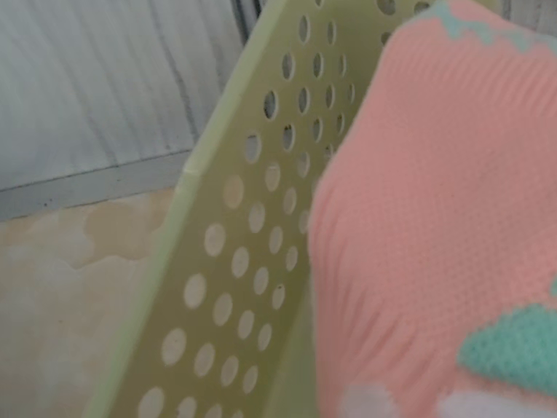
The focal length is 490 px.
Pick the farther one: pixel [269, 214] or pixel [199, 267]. pixel [269, 214]
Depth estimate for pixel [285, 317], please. 187 millimetres
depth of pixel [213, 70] 239 millimetres
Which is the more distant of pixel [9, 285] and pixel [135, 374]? pixel [9, 285]
